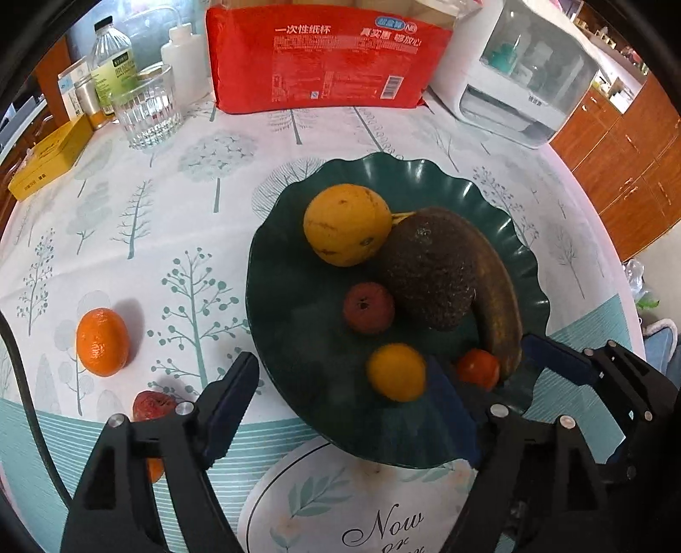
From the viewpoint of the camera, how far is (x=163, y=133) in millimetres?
220

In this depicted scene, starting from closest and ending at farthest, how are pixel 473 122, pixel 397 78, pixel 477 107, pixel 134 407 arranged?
pixel 134 407 < pixel 397 78 < pixel 477 107 < pixel 473 122

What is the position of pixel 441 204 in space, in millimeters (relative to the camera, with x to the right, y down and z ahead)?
(92, -75, 215)

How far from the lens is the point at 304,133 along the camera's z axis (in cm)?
24.6

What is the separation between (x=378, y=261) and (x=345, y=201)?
0.133 ft

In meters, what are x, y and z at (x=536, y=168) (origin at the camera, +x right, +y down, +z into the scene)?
(0.342, -0.207, 0.321)

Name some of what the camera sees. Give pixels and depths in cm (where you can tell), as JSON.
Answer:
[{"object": "small red fruit", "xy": [369, 306], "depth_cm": 14.7}, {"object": "mandarin", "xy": [102, 342]}, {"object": "dark rough avocado", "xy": [427, 272], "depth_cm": 13.6}, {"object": "browned banana", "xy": [500, 298], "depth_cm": 15.9}, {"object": "tablecloth", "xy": [170, 191], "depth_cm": 19.5}, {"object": "small orange", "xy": [396, 372], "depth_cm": 13.3}]

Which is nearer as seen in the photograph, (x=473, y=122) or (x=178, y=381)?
(x=178, y=381)

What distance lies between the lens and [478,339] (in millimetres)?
176

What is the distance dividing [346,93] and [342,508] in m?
0.406

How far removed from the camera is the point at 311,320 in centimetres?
16.0

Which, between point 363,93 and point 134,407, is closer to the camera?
point 134,407

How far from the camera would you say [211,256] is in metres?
0.177

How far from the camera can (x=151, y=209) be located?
0.606 feet

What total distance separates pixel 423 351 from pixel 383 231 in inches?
3.31

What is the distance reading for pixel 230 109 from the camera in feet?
0.787

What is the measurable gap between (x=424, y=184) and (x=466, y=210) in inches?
1.80

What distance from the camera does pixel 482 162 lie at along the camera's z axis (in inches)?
11.15
